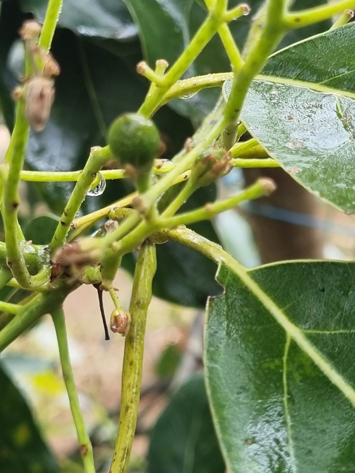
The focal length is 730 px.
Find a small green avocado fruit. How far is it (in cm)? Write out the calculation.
Pixel: (134, 142)
Edge pixels: (123, 114), (146, 172)
Apparent size = √((146 - 123)² + (172 - 114)²) = 62 px
Real size ≈ 1.0 cm
Depth = focal length × real size / apparent size = 730 × 1.0 / 62 = 11.8 cm
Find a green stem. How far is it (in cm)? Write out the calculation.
Pixel: (219, 205)
Edge pixels: (156, 227), (274, 184)
Apparent size = √((274 - 156)² + (227 - 184)²) = 126 px
Real size ≈ 2.1 cm
Depth = focal length × real size / apparent size = 730 × 2.1 / 126 = 12.2 cm
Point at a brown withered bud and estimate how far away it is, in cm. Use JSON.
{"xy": [38, 101], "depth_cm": 11.6}
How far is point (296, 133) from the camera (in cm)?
17.3
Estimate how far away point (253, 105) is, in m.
0.180
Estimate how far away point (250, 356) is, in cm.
18.1
